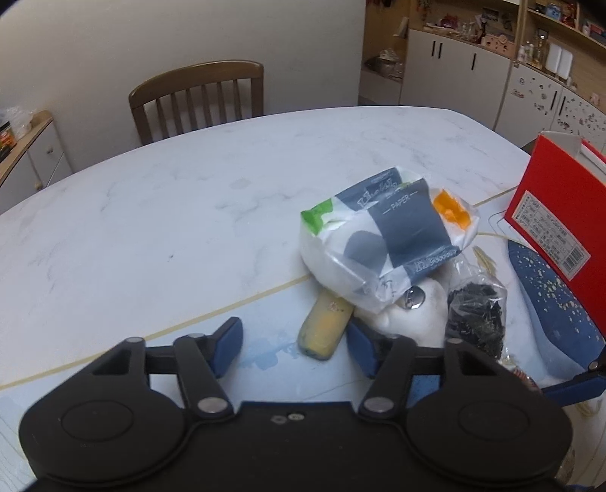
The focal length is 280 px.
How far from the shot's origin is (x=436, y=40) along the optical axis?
5.109 ft

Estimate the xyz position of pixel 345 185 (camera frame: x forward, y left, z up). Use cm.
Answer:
(27.0, -4.8, 7.2)

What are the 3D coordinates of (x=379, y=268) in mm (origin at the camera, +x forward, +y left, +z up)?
(150, -45, -6)

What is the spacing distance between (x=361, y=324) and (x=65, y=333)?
20.8 centimetres

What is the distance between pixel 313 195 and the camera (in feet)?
0.842

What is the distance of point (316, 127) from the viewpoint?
369 millimetres

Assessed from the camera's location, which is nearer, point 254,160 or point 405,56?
point 254,160

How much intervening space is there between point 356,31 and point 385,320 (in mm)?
1295

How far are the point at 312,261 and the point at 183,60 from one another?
3.198ft

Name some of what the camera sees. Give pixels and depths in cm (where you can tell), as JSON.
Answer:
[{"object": "counter", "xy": [152, 212], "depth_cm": 24.1}, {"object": "tissue pack marked PAPER", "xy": [386, 235], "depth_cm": 15.1}, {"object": "metal snap", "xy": [414, 297], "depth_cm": 15.1}, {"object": "yellowish tube", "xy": [325, 329], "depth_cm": 15.0}, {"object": "red carton", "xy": [557, 223]}]

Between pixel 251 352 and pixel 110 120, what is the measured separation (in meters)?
1.005

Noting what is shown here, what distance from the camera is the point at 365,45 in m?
2.254

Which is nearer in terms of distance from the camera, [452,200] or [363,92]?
[452,200]

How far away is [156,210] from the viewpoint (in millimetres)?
242

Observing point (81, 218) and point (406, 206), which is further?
point (81, 218)

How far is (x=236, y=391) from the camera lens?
0.140 m

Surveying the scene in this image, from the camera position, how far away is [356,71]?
107.2 centimetres

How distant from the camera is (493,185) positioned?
29.4 centimetres
